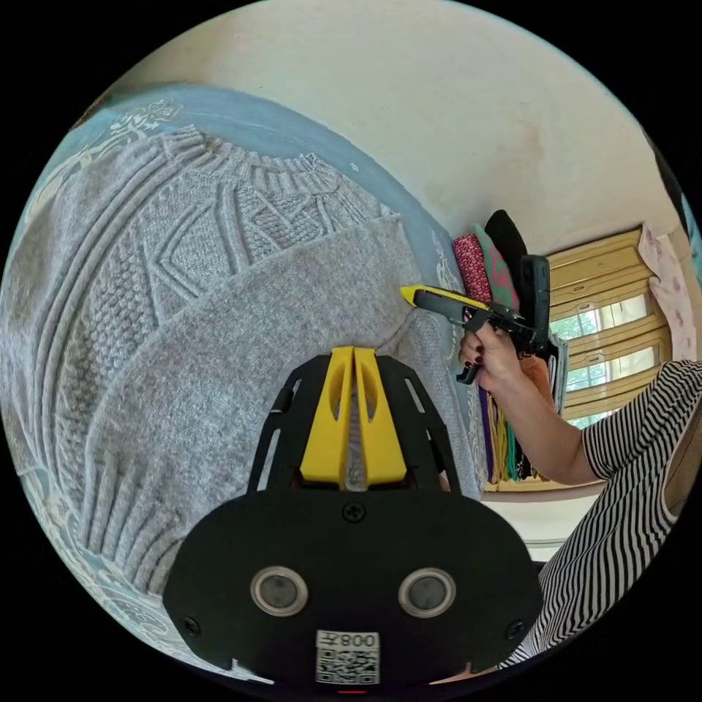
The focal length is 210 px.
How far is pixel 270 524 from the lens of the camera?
42mm

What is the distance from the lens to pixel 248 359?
0.300 ft

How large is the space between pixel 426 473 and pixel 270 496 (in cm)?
5.1

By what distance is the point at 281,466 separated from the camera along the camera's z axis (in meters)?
0.06

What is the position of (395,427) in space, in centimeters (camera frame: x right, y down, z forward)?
(1.7, 2.8, 7.7)

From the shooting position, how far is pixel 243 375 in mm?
89

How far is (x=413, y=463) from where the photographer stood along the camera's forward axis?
65 mm

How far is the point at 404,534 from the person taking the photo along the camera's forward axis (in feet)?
0.13

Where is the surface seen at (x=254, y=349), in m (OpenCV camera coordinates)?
(-0.048, -0.004, 0.094)

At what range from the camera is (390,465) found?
0.07m

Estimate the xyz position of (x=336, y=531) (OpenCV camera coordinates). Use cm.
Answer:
(-0.4, 4.6, 4.2)

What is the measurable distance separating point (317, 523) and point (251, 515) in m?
0.02

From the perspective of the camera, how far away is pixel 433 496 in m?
0.05

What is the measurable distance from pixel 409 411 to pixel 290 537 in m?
0.06

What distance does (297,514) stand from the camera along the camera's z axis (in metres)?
0.04
